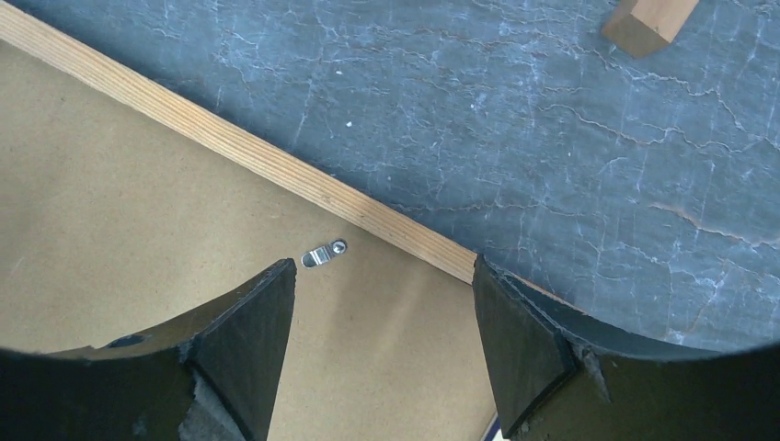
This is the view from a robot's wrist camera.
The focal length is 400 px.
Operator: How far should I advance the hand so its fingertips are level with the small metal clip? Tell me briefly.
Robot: Roughly 1.3 in ahead of the tips.
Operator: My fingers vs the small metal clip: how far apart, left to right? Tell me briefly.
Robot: Maybe 1.3 in to the left.
